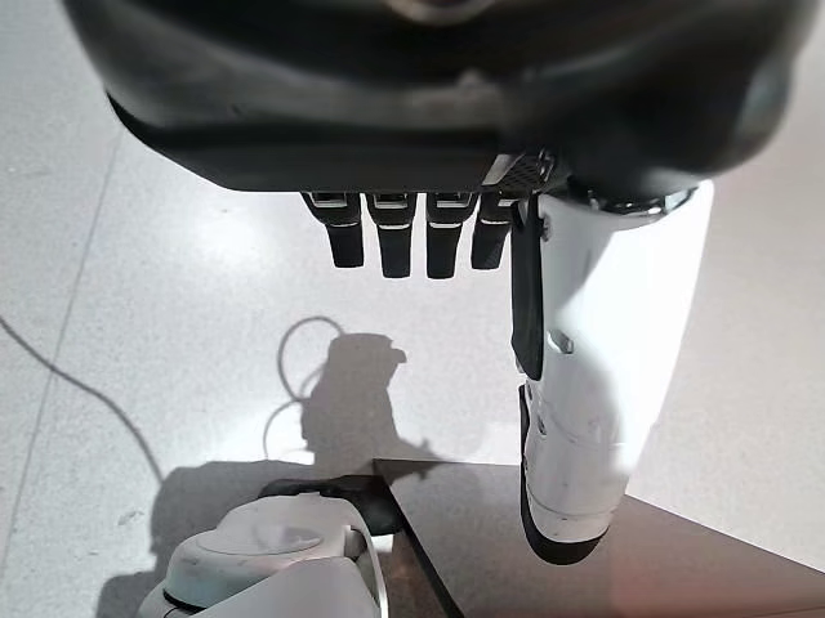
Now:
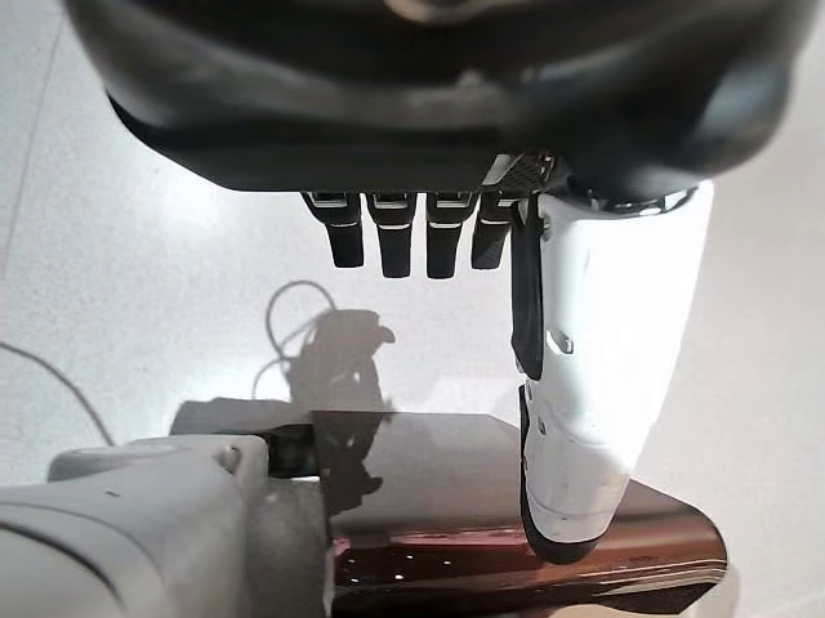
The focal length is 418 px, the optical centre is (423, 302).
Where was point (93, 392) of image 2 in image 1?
[151, 434]
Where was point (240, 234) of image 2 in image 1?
[302, 272]
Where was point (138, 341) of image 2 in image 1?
[199, 381]
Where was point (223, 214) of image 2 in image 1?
[287, 252]
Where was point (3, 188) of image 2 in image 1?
[77, 226]
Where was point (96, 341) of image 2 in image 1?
[157, 381]
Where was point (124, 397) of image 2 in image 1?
[182, 440]
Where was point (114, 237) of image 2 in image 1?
[180, 274]
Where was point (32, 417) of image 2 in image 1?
[88, 461]
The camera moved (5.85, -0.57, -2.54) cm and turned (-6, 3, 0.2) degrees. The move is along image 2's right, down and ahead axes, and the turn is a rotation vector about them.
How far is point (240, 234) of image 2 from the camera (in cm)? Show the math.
Same point in image 1: (302, 272)
Lens distortion: small
Without the rotation = (302, 272) rotated by (6, -3, -0.2) degrees = (276, 227)
Disparity in x = 276 − 240 = 36 px
Pixels from centre = 276 − 423 = -147 px
Depth = (focal length × move right − pixels from centre × move ahead) / disparity = (418 × 5.85 − (-147) × (-2.54)) / 36 = (2445.3 − 373.38) / 36 = 2071.92 / 36 = 57.6 cm
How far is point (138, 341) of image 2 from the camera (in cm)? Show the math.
Same point in image 1: (199, 381)
Lens distortion: small
Without the rotation = (199, 381) rotated by (6, -3, -0.2) degrees = (174, 339)
Disparity in x = 174 − 138 = 36 px
Pixels from centre = 174 − 423 = -249 px
Depth = (focal length × move right − pixels from centre × move ahead) / disparity = (418 × 5.85 − (-249) × (-2.54)) / 36 = (2445.3 − 632.46) / 36 = 1812.84 / 36 = 50.4 cm
